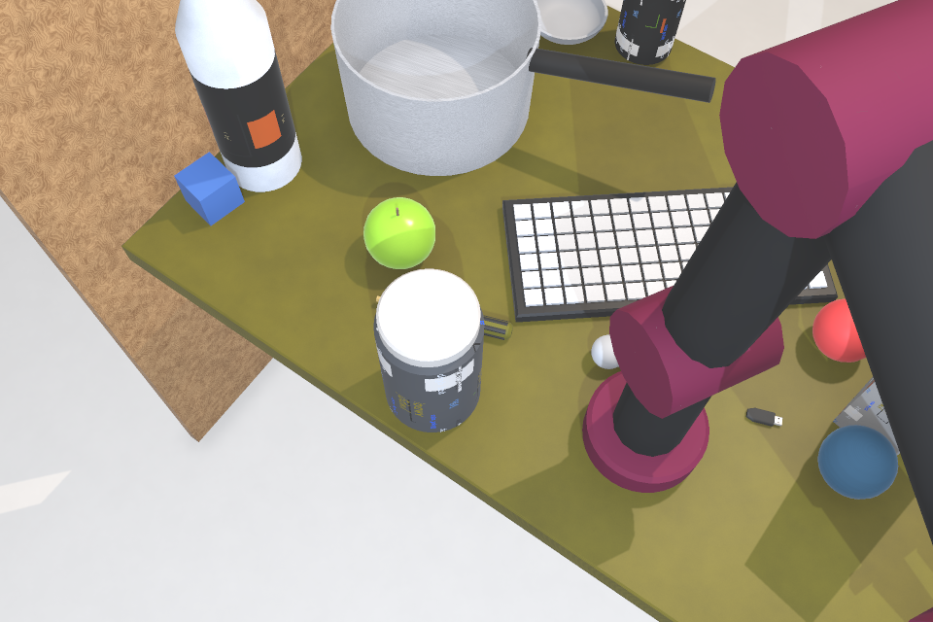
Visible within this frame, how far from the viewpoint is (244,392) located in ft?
5.620

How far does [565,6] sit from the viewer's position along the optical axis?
996mm

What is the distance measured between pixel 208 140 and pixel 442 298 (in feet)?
2.237

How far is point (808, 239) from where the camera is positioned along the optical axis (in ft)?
1.316

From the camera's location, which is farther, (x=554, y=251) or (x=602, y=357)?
(x=554, y=251)

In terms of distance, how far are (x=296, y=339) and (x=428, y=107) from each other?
9.56 inches

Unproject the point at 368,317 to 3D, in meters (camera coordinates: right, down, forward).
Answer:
(-0.091, 0.006, 0.814)

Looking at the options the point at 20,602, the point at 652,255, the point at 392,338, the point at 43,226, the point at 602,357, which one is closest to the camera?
the point at 392,338

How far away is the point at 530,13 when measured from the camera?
86.4cm

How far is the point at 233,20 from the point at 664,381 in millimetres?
441

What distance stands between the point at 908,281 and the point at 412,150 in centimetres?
59.0

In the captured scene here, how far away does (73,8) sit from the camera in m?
0.898

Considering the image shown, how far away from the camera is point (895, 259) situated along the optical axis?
329 millimetres

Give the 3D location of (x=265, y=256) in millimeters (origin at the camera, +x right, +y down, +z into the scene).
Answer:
(-193, -53, 844)

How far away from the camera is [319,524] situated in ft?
5.230

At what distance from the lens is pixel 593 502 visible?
0.735 m

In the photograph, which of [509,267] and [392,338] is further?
[509,267]
